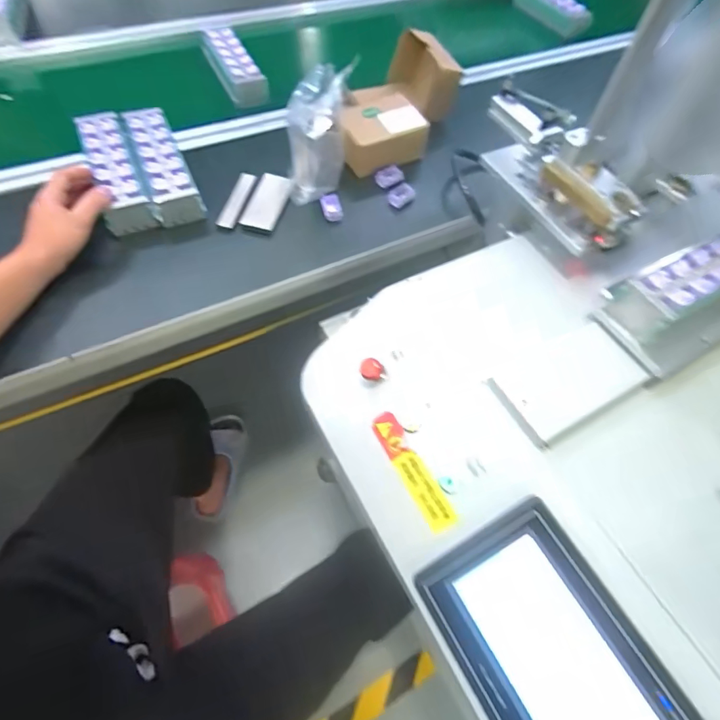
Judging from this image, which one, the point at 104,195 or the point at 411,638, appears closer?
the point at 104,195

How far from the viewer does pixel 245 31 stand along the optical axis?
35.99 inches

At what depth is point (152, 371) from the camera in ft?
1.94

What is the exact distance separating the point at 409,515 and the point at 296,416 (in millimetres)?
785

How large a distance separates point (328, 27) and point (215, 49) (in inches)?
13.85

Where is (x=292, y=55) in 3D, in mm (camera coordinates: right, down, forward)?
(-149, -673, 981)

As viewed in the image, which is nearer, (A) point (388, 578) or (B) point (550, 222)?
(B) point (550, 222)

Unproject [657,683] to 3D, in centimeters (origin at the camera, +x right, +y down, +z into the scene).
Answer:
(21.3, 23.0, 32.7)

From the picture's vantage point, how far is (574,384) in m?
0.45

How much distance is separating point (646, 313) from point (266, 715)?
57.9 cm

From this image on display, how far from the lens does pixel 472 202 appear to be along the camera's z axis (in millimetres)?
656

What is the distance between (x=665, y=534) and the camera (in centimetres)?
39.6

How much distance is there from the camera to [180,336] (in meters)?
0.56

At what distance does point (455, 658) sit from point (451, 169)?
620 mm

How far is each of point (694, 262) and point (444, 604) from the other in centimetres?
41.5

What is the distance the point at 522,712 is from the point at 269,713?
28.9 cm

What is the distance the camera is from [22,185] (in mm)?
614

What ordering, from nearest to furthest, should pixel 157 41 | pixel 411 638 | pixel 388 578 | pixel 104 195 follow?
pixel 104 195 → pixel 388 578 → pixel 157 41 → pixel 411 638

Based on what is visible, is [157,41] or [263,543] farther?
[263,543]

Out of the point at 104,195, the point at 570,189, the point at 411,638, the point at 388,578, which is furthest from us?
the point at 411,638

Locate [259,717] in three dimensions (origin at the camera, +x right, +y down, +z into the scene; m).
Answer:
(-0.109, 0.389, 0.512)

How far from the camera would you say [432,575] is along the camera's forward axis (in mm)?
427

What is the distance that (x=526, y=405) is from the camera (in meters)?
0.42
